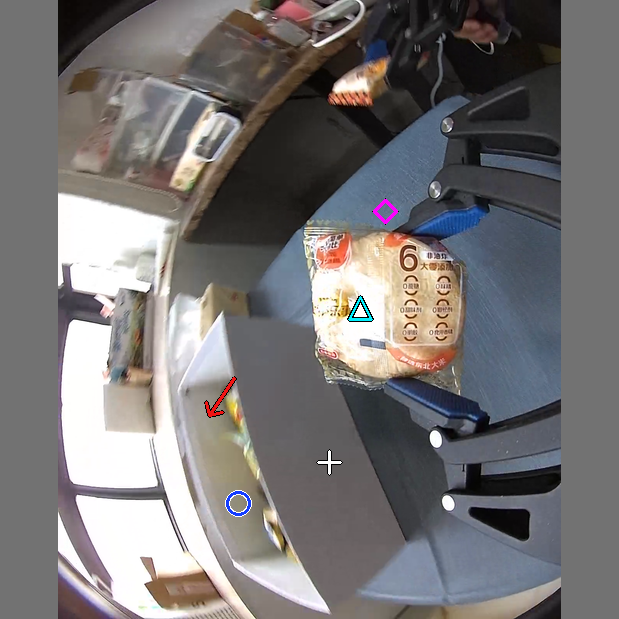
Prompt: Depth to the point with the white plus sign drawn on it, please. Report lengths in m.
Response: 0.173 m

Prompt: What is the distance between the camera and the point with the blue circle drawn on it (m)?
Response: 0.242 m

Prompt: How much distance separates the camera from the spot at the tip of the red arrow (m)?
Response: 0.307 m

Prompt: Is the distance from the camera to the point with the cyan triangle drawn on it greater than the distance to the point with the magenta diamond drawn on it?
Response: no

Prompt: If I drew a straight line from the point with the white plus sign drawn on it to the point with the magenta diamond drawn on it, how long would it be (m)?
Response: 0.255 m

